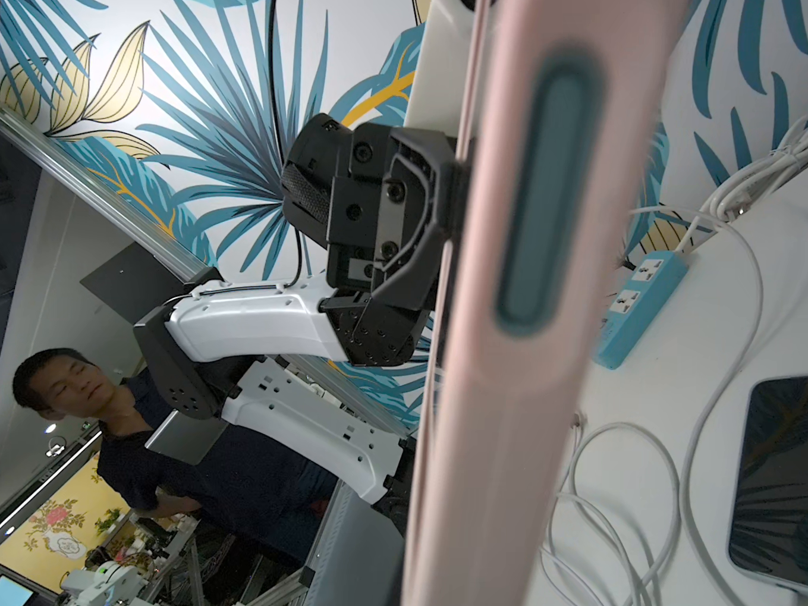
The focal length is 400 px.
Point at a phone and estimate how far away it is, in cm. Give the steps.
Location: (799, 523)
Edges: (796, 590), (802, 376)
Span in pixels = √((802 - 796)² + (590 - 376)²) = 214 px
Physical span ≈ 14.7 cm
Depth = focal length · physical span / span in pixels = 400 · 14.7 / 214 = 27.5 cm
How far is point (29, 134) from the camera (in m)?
0.667
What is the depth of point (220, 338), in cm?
38.5
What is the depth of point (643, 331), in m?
0.511
